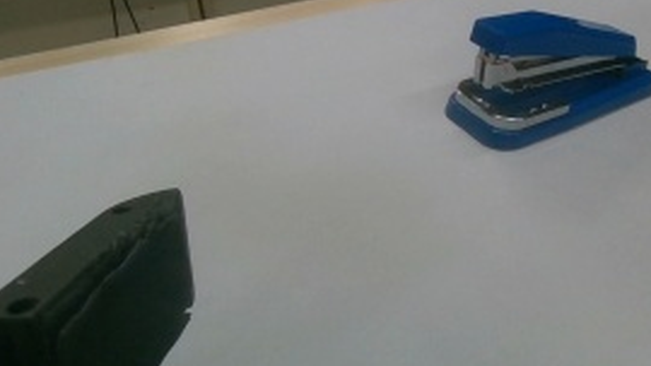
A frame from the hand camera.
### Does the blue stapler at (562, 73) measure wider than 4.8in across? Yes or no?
No

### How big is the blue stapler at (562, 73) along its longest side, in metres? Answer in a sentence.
The overall length of the blue stapler at (562, 73) works out to 0.113m.

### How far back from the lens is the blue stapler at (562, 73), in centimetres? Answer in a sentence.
The blue stapler at (562, 73) appears at a camera distance of 29.8cm.

